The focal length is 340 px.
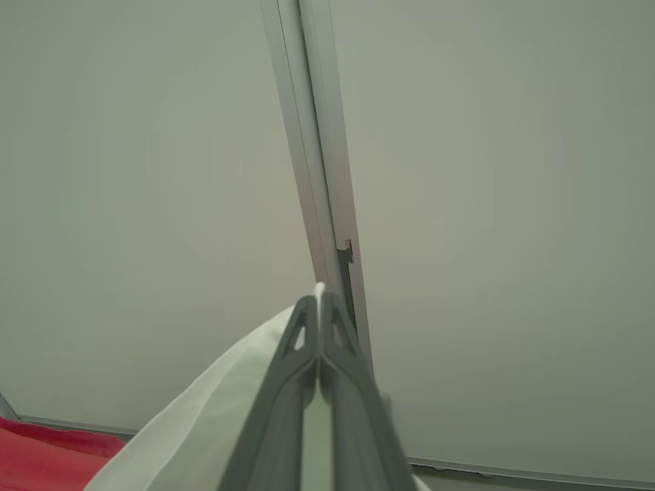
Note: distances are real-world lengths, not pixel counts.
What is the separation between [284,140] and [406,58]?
166mm

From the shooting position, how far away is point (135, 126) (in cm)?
48.2

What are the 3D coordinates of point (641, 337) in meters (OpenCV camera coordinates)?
(0.381, 0.111, 0.404)

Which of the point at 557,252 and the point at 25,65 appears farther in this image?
the point at 25,65

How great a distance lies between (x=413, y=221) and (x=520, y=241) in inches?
4.90

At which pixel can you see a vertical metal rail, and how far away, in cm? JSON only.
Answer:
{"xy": [312, 171], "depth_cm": 44.3}

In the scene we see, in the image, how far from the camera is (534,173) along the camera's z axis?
1.235ft

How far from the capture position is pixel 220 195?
488mm

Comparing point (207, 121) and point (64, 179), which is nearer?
point (207, 121)

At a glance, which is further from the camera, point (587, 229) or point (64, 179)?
point (64, 179)

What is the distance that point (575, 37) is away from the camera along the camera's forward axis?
0.328 metres

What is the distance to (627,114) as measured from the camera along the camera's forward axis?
338 mm

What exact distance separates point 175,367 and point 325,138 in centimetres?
54.0

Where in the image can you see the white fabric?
(203, 423)

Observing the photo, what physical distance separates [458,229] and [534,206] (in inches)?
3.26

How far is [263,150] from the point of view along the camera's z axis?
0.449m

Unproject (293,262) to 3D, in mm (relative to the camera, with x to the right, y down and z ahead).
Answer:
(-52, 26, 498)

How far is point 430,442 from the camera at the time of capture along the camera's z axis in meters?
0.554

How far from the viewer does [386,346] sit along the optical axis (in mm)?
510
